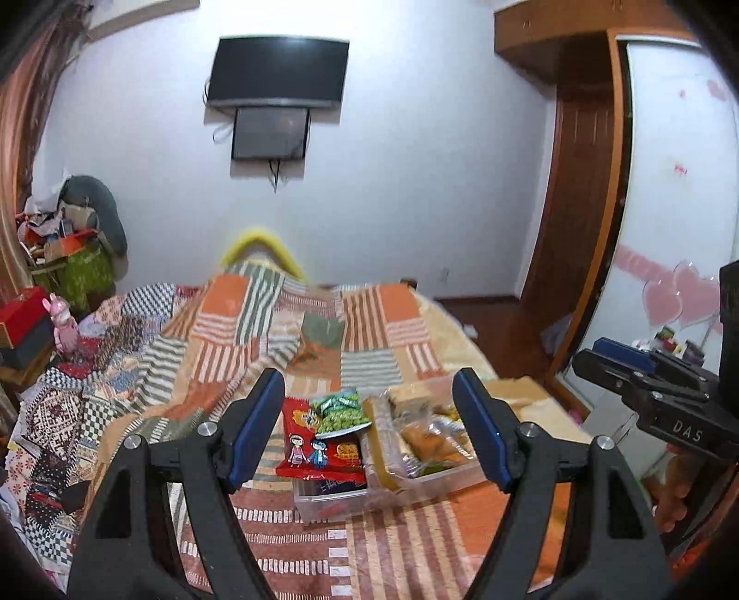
depth order the spot at (184, 189) vs the spot at (543, 365) - farther: The spot at (543, 365).
range delta the spot at (496, 196) minus the spot at (471, 385): 1.77 meters.
the spot at (276, 350) camera depth: 0.56 meters.
the spot at (377, 64) distance to camera: 1.24 meters.
the spot at (542, 451) z-depth: 0.07 meters.
range the spot at (543, 365) to the spot at (377, 64): 2.11 meters.
